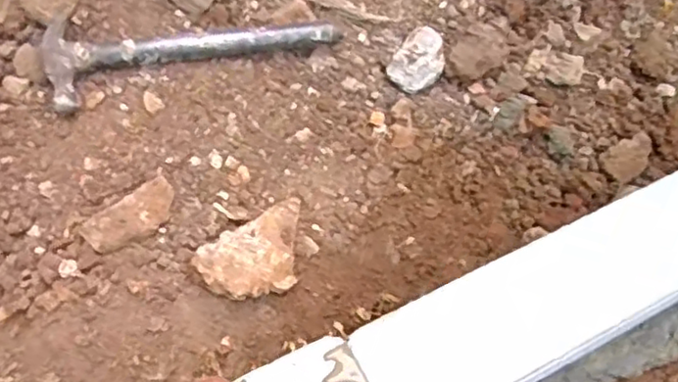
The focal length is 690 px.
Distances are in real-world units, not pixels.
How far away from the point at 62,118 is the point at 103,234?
14.3cm

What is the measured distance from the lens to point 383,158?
2.485ft

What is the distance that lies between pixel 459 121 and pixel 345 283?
256 mm

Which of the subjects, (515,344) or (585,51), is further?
(585,51)

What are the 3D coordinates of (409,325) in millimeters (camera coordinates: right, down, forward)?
(63, 120, 620)

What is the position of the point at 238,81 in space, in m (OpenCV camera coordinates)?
(-0.108, -0.118, 0.749)

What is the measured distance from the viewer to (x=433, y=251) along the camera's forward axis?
2.515ft

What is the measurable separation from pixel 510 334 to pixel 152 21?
0.498 metres

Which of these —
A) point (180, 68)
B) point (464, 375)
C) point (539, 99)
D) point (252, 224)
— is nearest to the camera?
point (464, 375)

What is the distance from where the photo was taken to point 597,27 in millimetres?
937

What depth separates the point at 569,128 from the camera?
0.930 meters

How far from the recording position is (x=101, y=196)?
26.05 inches

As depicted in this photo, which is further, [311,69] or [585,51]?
[585,51]

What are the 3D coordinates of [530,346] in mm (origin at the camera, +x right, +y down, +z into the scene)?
(171, 139, 619)

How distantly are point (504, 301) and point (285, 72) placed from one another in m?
0.339

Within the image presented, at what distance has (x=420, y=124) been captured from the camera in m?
0.790

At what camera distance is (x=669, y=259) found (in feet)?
2.220

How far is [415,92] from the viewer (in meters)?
0.797

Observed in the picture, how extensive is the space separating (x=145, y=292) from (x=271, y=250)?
12.2cm

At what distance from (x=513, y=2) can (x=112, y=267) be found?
1.863 feet

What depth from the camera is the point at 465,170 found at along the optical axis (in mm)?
817

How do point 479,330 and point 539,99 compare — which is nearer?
point 479,330

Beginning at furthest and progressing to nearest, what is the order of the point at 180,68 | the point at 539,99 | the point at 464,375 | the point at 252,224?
the point at 539,99, the point at 180,68, the point at 252,224, the point at 464,375
